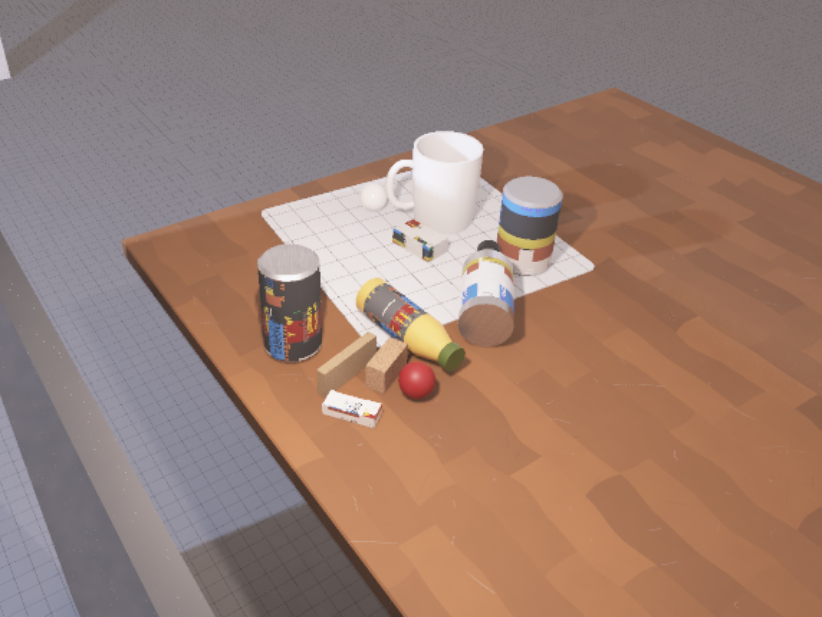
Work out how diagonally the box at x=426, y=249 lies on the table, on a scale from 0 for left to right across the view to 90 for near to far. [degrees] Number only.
43
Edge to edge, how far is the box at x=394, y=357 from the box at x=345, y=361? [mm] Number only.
11
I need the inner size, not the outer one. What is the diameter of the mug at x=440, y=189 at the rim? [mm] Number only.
85
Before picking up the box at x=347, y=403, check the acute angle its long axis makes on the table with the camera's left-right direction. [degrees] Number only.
18
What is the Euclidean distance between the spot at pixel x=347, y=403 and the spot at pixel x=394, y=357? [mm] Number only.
74
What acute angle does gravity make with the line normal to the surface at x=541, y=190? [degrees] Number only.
0
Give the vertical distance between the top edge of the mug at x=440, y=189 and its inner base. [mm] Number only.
109
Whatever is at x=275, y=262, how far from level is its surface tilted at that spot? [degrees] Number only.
0
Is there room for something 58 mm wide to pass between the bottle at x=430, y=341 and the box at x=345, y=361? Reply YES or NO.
NO
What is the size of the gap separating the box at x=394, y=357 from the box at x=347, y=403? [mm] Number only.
27
